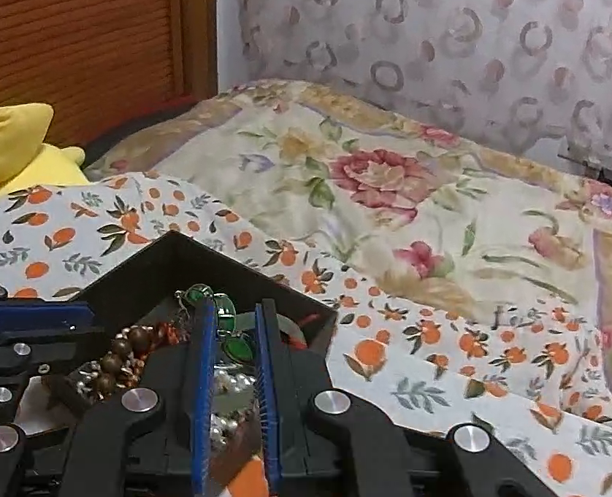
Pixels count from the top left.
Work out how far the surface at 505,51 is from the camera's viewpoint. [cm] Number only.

164.3

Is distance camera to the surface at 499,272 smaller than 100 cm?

Yes.

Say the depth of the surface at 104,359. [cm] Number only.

24.4

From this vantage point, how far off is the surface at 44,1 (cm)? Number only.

72.9

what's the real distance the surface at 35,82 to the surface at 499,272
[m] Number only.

1.038

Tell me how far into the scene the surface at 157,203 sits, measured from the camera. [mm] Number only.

672

